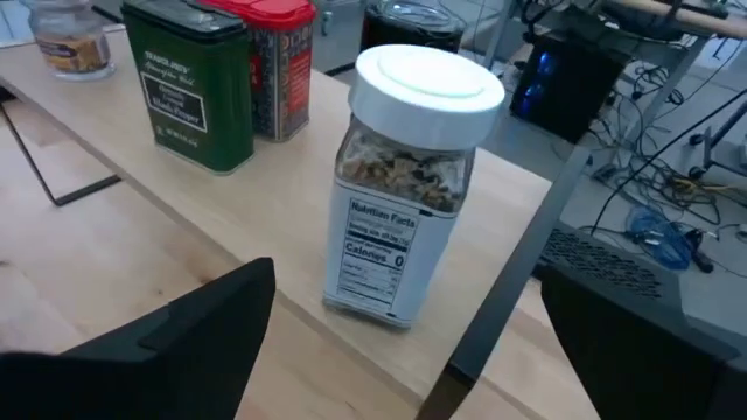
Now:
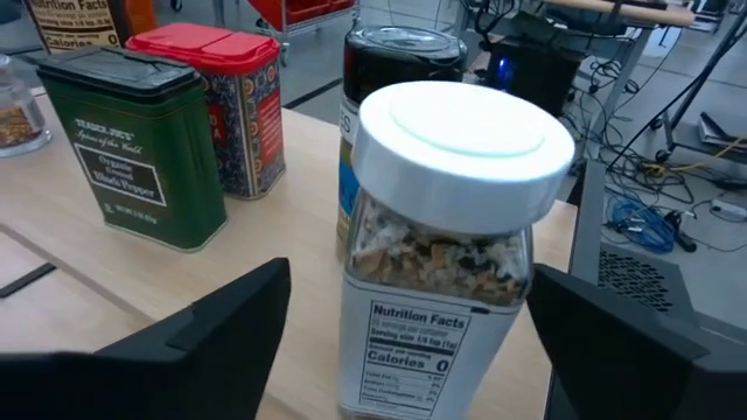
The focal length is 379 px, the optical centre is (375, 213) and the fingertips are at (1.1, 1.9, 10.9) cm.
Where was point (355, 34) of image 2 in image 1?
[374, 5]
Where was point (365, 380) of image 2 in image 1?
[343, 271]
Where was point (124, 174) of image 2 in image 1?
[177, 102]
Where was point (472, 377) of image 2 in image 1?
[421, 275]
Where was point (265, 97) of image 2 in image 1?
[297, 53]
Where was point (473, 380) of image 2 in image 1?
[423, 279]
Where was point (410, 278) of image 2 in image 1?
[379, 183]
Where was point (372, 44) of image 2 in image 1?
[385, 15]
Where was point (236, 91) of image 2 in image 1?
[274, 45]
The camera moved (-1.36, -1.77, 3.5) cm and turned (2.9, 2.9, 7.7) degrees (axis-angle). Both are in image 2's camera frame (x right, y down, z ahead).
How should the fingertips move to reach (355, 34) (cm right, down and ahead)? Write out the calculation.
Same point in image 1: (374, 5)
Lens distortion: small
With the camera's turn undone = (374, 5) rotated by (-2.9, -2.9, -7.7) degrees = (329, 32)
Parallax in x = 329 − 355 = -26 px
Pixels from centre = 329 − 375 = -46 px
Depth = (focal length × move right − pixels from centre × move ahead) ÷ parallax = (379 × (-1.36) − (-46) × 3.5) ÷ (-26) = (-515.44 − (-161)) ÷ (-26) = -354.44 ÷ (-26) = 13.6 cm
Right of the camera = (x − centre x) × depth ÷ focal length = (355 − 375) × 13.6 ÷ 379 = -0.7 cm
Down from the camera = (y − centre y) × depth ÷ focal length = (34 − 213) × 13.6 ÷ 379 = -6.4 cm
From the fingertips = (right, down, depth) − fingertips = (-0.7, -6.4, 13.6) − (1.1, 1.9, 10.9) = (-1.8, -8.3, 2.7) cm
Would the fingertips close on that exact spot? no
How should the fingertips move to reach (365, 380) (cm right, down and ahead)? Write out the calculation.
Same point in image 1: (343, 271)
Lens distortion: small
With the camera's turn undone = (343, 271) rotated by (-2.9, -2.9, -7.7) degrees = (333, 296)
Parallax in y = 296 − 380 = -84 px
Pixels from centre = 296 − 213 = 83 px
Depth = (focal length × move down − pixels from centre × move ahead) ÷ parallax = (379 × (-1.77) − 83 × 3.5) ÷ (-84) = (-670.83 − 290.5) ÷ (-84) = -961.33 ÷ (-84) = 11.4 cm
Right of the camera = (x − centre x) × depth ÷ focal length = (365 − 375) × 11.4 ÷ 379 = -0.3 cm
Down from the camera = (y − centre y) × depth ÷ focal length = (380 − 213) × 11.4 ÷ 379 = 5.0 cm
From the fingertips = (right, down, depth) − fingertips = (-0.3, 5.0, 11.4) − (1.1, 1.9, 10.9) = (-1.4, 3.1, 0.5) cm
Would the fingertips close on that exact spot? no
